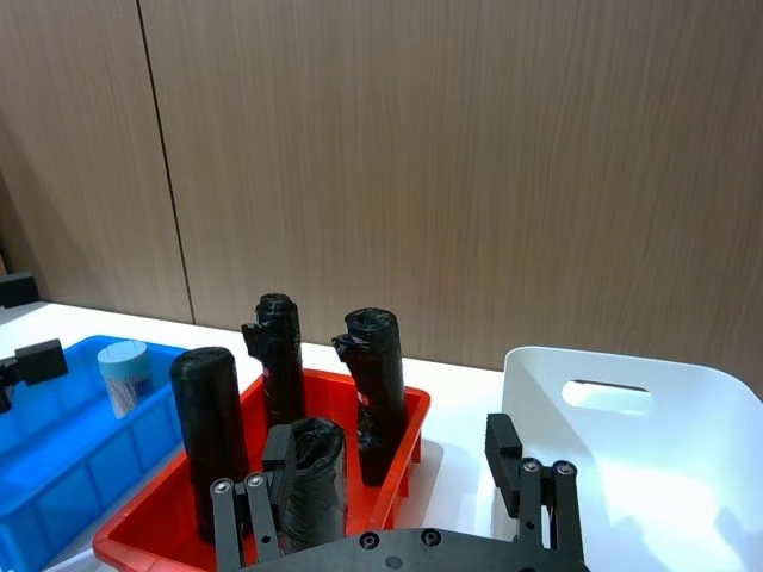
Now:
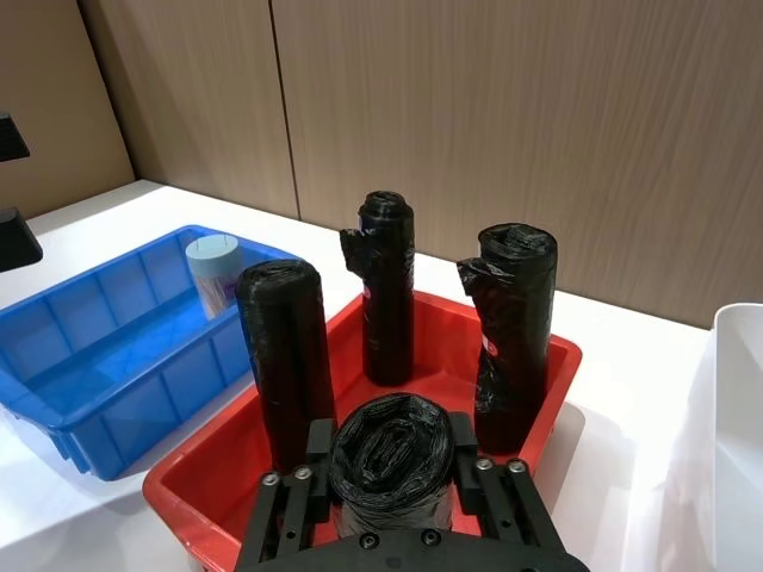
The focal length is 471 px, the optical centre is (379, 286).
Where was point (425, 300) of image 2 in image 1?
[312, 375]
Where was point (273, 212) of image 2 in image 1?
[167, 319]
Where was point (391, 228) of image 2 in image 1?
[281, 319]
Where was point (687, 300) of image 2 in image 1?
hidden
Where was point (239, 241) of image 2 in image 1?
[146, 345]
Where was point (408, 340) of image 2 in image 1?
[302, 408]
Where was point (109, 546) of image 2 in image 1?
out of view
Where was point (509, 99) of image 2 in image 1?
[362, 218]
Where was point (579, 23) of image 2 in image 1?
[402, 168]
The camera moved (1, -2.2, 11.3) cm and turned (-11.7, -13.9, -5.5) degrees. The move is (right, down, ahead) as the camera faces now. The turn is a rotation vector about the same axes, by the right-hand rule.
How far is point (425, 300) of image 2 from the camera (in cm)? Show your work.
Match in image 1: (312, 375)
Lens distortion: small
Without the rotation = (312, 375) rotated by (11.7, 13.9, 5.5) degrees = (424, 276)
Parallax in y = 276 - 300 = -24 px
Pixels from centre = 276 - 286 = -10 px
Depth = (focal length * move down - pixels from centre * move ahead) / parallax = (471 * (-2.2) - (-10) * 11.3) / (-24) = (-1036.2 - (-113)) / (-24) = -923.2 / (-24) = 38.5 cm
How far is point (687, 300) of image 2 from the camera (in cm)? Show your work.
Match in image 1: hidden, so can't triangulate
Estimated depth: about 45.3 cm
